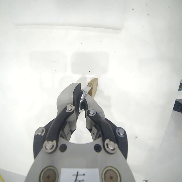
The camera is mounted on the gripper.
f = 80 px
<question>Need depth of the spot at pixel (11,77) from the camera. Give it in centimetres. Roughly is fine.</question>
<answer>I'd say 16 cm.</answer>
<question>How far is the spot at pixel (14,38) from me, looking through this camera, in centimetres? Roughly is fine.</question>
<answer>Roughly 14 cm.</answer>
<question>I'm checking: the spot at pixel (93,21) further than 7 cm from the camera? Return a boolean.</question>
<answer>True</answer>
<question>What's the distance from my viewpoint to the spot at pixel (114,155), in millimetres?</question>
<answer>65 mm, roughly.</answer>
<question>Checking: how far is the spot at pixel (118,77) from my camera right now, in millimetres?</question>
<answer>The camera is 167 mm from the spot at pixel (118,77).</answer>
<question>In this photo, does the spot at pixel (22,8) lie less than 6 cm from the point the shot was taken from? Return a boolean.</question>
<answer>False</answer>
